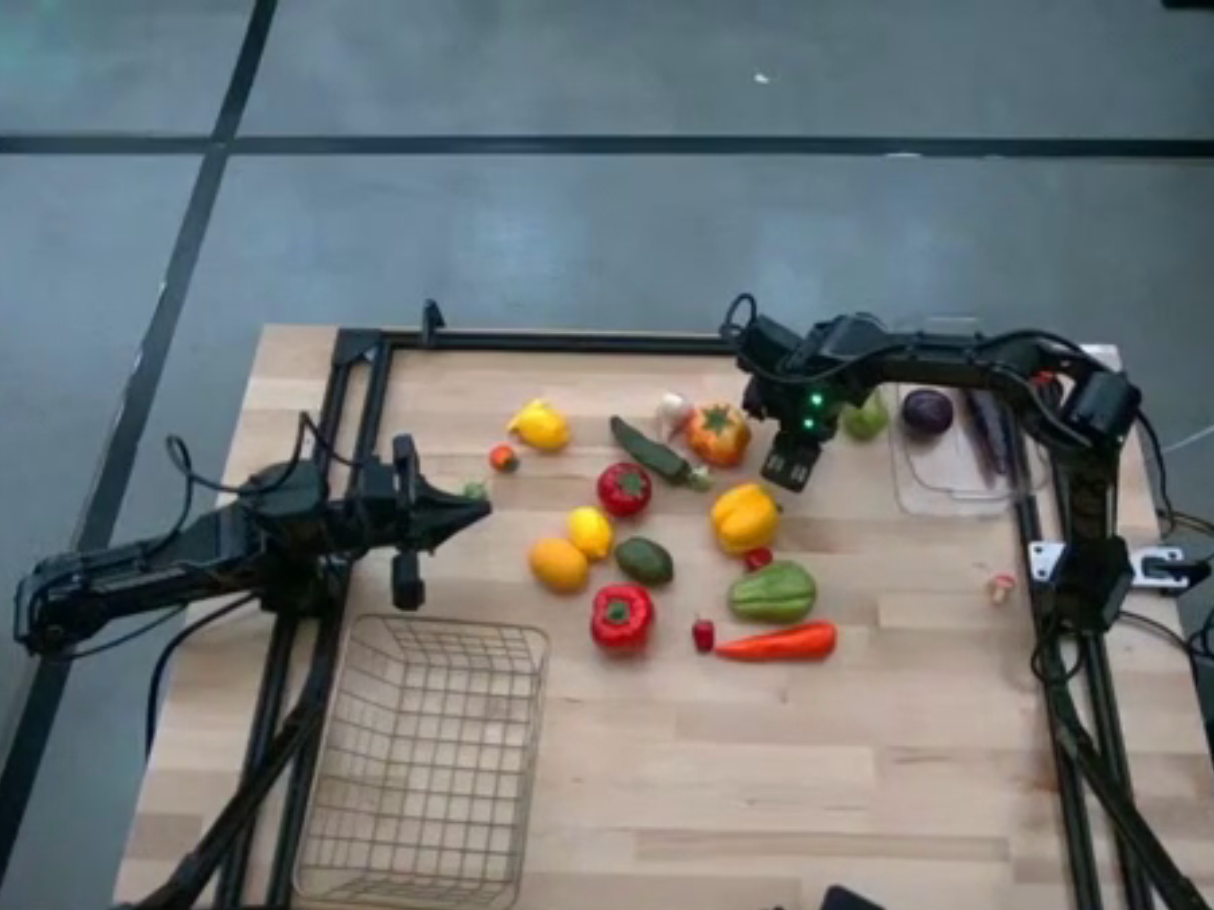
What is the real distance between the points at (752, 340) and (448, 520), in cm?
38.1
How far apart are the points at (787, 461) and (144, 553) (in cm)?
69.1
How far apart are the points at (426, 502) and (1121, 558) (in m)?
0.743
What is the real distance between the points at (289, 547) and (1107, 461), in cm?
78.1
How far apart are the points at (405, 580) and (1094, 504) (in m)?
0.669
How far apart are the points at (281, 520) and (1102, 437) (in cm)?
73.6
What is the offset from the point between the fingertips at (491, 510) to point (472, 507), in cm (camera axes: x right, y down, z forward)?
-1.8, -0.3, -0.9
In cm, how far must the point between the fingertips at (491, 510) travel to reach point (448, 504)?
4.5
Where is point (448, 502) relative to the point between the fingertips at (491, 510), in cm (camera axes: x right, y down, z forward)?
-4.3, -0.9, -1.3
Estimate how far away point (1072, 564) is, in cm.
91.0
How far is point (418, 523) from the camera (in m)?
0.883
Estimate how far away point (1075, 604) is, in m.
0.929
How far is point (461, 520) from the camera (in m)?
0.900
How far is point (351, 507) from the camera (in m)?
0.877
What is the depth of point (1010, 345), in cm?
75.2
